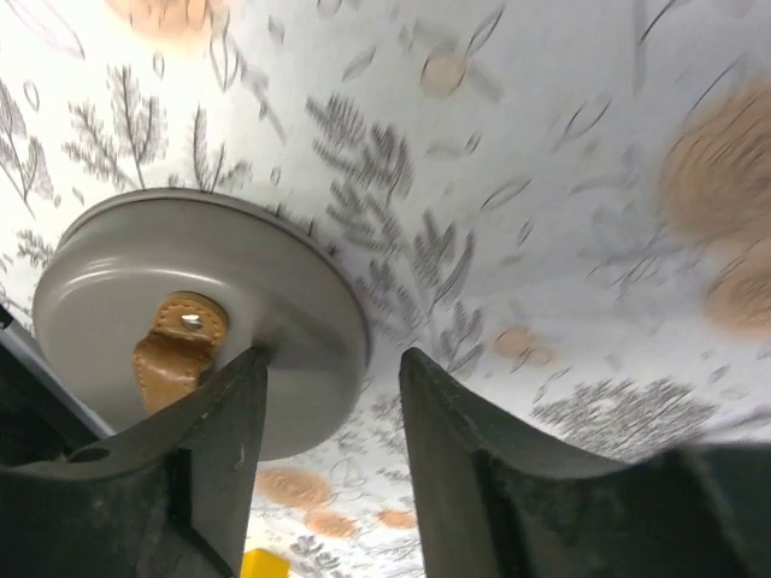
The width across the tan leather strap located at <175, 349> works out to 1.9 centimeters.
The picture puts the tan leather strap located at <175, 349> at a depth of 14.7 centimeters.
